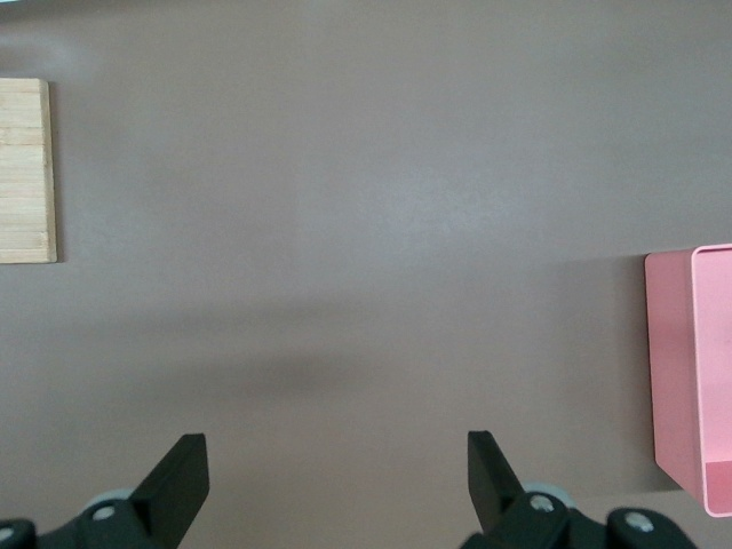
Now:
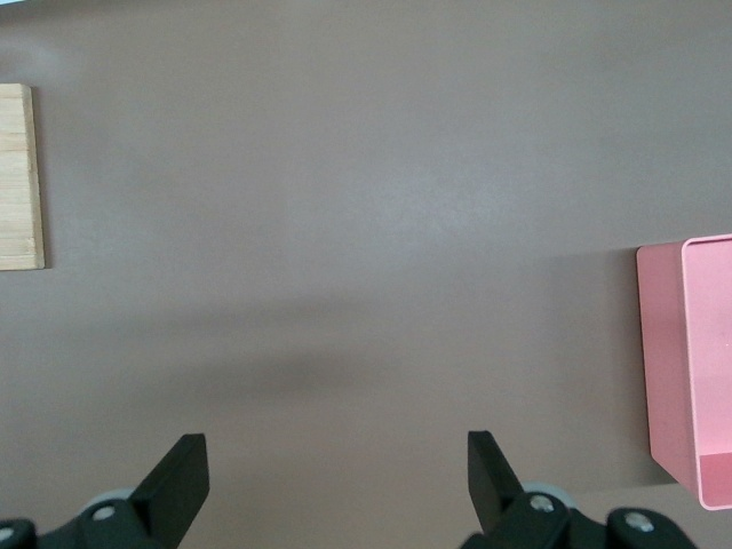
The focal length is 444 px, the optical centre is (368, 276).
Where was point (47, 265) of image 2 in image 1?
[59, 259]
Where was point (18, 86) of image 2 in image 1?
[37, 81]
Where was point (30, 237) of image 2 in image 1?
[43, 230]
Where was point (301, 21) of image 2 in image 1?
[317, 22]
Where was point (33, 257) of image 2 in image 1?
[46, 251]
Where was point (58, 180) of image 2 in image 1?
[73, 174]
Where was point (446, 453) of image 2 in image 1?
[451, 455]
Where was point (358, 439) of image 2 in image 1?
[364, 439]
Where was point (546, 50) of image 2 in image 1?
[559, 56]
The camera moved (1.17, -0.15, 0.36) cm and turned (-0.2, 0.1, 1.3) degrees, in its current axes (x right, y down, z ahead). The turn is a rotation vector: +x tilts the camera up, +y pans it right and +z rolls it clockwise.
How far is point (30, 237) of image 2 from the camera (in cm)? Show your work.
Match in image 1: (43, 230)
Lens distortion: small
With the camera's turn undone = (43, 230) rotated by (0.2, -0.1, -1.3) degrees = (41, 236)
Disparity in x = 41 - 30 = 11 px
Pixels from centre = 41 - 368 = -327 px
Depth = (focal length * move right - pixels from centre * move ahead) / disparity = (444 * 1.17 - (-327) * 0.36) / 11 = (519.48 - (-117.72)) / 11 = 637.2 / 11 = 57.9 cm
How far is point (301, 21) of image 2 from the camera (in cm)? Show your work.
Match in image 1: (317, 22)
Lens distortion: small
With the camera's turn undone = (317, 22) rotated by (0.2, -0.1, -1.3) degrees = (310, 21)
Disparity in x = 310 - 301 = 9 px, too small to triangulate
Estimated depth ~ 58.1 cm
